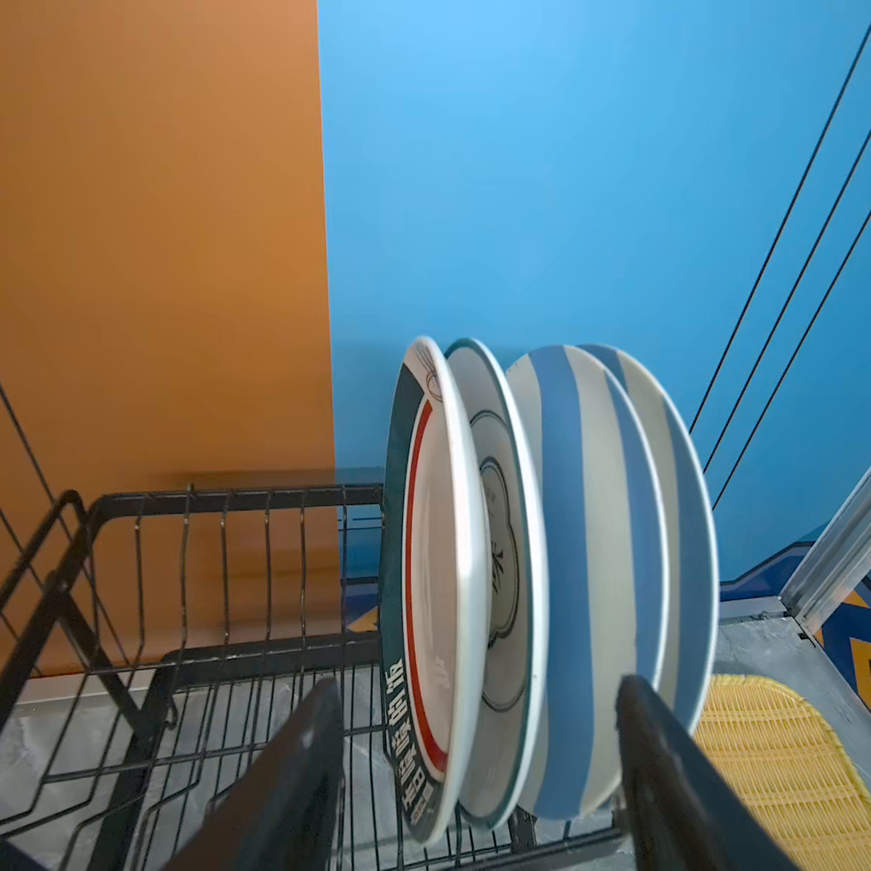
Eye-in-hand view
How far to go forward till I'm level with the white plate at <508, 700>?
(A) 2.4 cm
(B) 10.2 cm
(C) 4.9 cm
(C)

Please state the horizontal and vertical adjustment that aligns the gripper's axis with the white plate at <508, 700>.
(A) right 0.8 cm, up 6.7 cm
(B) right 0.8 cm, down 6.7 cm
(B)

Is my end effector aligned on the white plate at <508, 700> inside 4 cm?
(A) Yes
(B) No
(B)

